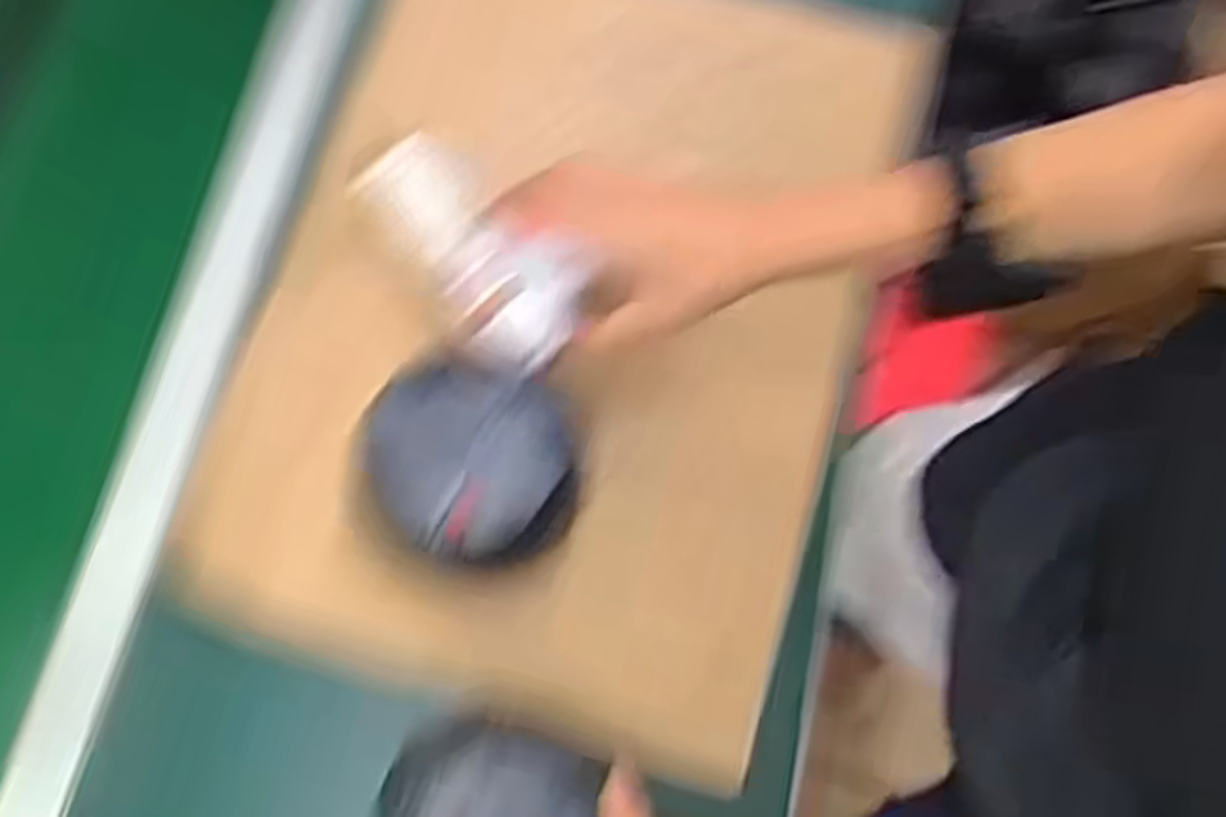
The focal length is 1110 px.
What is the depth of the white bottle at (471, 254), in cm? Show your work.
Edges: (359, 173), (572, 342)
Actual size ≈ 16.9 cm
Size in the image = √((572 − 359)² + (342 − 173)²) = 272 px
Depth = focal length × actual size / size in the image = 1110 × 16.9 / 272 = 69.0 cm
